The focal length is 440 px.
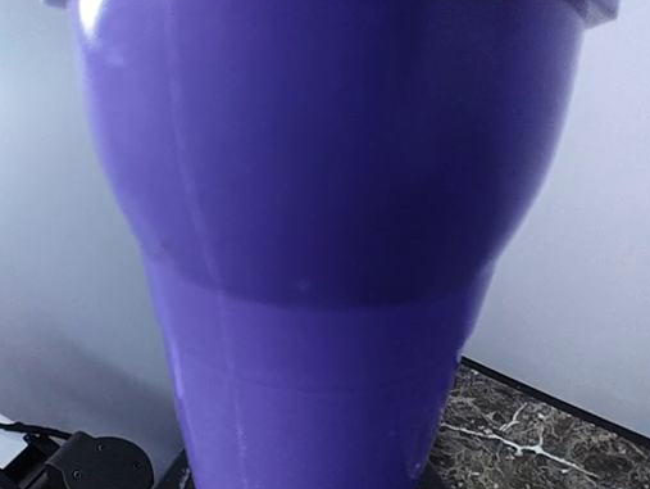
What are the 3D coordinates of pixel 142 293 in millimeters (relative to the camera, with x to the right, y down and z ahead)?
(-278, 76, 631)

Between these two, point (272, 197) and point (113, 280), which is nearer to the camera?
point (272, 197)

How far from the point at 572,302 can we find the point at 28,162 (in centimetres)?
79.2

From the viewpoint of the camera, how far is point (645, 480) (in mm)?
395

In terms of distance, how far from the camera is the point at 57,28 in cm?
50.6

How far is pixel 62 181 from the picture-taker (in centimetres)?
54.9

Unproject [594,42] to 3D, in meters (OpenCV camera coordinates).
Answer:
(0.302, -0.219, 0.390)

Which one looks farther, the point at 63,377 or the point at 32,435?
the point at 63,377

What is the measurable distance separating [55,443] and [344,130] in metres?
0.370

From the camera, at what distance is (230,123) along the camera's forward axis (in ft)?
0.125

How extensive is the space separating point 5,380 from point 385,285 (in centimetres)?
72.7

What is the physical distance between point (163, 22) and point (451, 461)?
64.0 centimetres

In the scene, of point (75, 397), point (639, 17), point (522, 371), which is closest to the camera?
point (639, 17)

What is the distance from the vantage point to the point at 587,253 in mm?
501

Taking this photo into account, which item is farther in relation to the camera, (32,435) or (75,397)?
(75,397)

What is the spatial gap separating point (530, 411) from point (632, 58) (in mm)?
503

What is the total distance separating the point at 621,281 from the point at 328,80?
1.874 ft

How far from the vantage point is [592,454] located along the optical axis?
47.0 centimetres

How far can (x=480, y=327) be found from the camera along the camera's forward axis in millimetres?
735

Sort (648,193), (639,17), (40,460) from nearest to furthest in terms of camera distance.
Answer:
(40,460)
(639,17)
(648,193)

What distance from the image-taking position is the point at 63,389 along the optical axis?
0.581 m

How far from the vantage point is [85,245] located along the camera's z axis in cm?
57.8

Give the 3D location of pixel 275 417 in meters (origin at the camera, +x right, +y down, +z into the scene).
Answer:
(-0.006, 0.020, 0.049)
